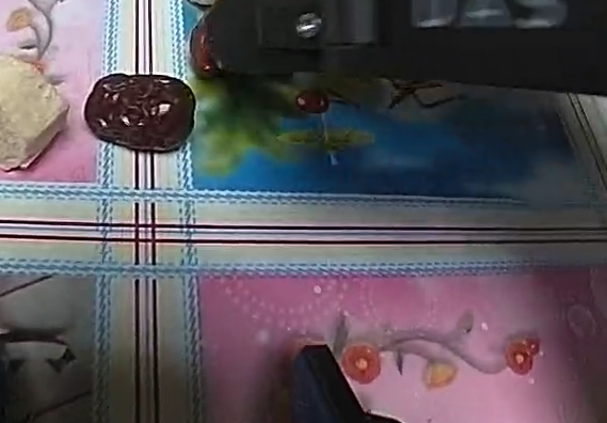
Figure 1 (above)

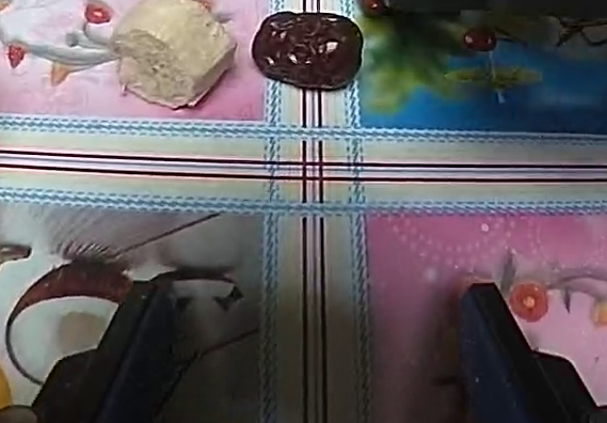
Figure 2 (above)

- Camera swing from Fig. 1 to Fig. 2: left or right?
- left
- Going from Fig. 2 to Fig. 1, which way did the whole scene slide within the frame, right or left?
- left
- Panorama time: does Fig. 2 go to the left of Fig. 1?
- yes
